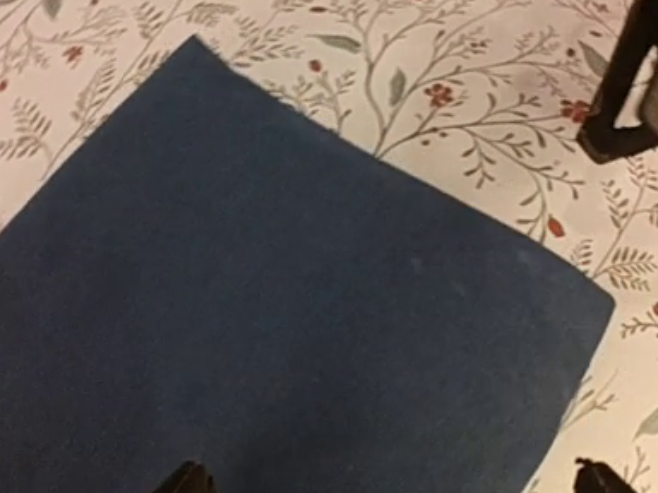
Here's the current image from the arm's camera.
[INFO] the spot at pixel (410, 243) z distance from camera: 22cm
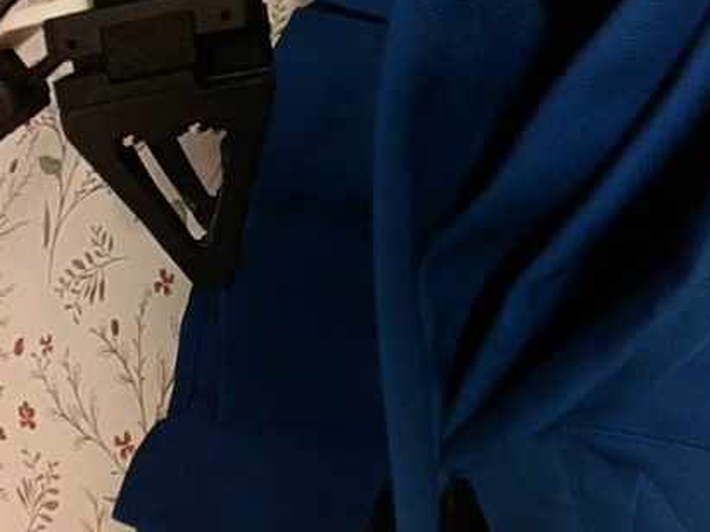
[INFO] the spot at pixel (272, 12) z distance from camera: 26cm
